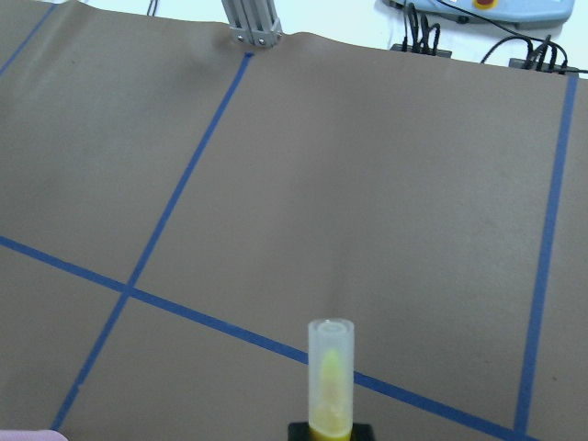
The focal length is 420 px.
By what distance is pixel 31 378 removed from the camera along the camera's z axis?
17.34 inches

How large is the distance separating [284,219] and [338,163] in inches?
3.56

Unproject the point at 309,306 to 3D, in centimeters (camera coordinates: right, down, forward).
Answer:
(1.5, 8.7, 42.3)

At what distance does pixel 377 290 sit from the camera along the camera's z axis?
1.372ft

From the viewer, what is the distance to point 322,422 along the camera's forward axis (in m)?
0.141

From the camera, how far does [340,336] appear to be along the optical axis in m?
0.147

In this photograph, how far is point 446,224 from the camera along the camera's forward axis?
1.428 ft

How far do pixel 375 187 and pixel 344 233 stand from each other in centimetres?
6.4

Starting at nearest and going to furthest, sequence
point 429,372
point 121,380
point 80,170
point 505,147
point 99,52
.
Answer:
1. point 429,372
2. point 121,380
3. point 505,147
4. point 80,170
5. point 99,52

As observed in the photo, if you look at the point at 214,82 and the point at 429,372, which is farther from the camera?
the point at 214,82

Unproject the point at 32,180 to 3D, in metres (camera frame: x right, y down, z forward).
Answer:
(-0.339, -0.050, 0.549)

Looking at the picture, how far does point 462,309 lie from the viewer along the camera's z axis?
39.8 centimetres

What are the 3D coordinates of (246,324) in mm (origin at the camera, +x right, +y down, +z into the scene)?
(-48, 106, 426)

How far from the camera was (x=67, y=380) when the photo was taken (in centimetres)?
43.3

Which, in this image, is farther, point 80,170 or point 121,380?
point 80,170

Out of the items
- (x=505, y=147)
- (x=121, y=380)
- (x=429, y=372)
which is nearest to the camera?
(x=429, y=372)

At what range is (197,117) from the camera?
550 mm

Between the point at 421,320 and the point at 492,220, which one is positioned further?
the point at 492,220

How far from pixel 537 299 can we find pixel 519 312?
0.021 metres

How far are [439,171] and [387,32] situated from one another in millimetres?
422

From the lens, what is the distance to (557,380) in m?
0.359

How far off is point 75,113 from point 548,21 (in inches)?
30.02

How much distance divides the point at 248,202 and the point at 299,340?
0.165 m
